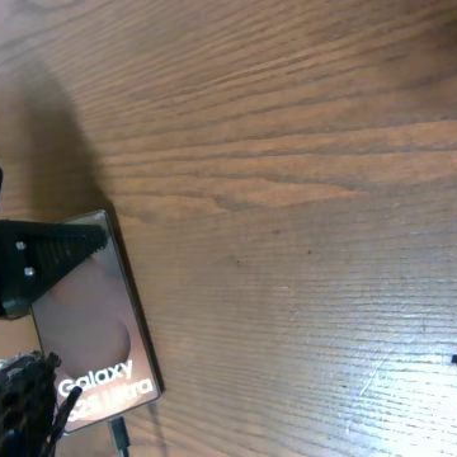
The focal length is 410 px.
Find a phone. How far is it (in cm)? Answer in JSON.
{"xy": [88, 312], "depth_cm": 34.0}
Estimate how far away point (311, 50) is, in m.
0.24
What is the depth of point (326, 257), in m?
0.24
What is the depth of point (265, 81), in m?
0.26
